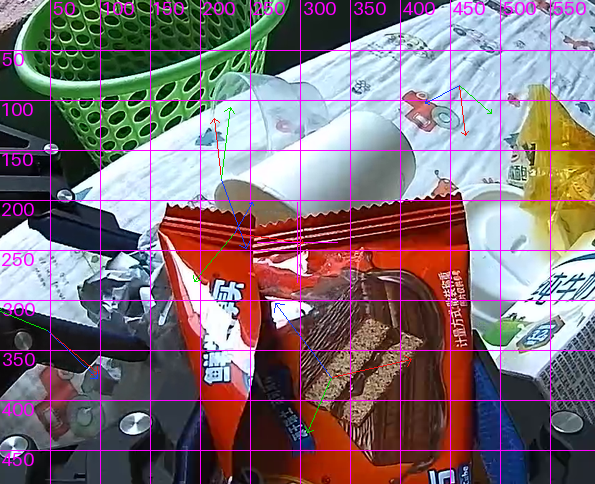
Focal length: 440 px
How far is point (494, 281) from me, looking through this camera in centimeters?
20.6 centimetres
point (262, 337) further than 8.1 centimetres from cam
yep
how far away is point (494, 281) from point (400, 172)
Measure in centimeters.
7.3 centimetres
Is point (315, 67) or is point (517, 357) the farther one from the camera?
point (315, 67)
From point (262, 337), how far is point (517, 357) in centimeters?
10.0 centimetres
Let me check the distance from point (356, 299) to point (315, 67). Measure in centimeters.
25.2 centimetres
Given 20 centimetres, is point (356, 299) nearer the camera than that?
yep
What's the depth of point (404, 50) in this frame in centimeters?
32.9 centimetres
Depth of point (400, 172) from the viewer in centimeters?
20.7 centimetres
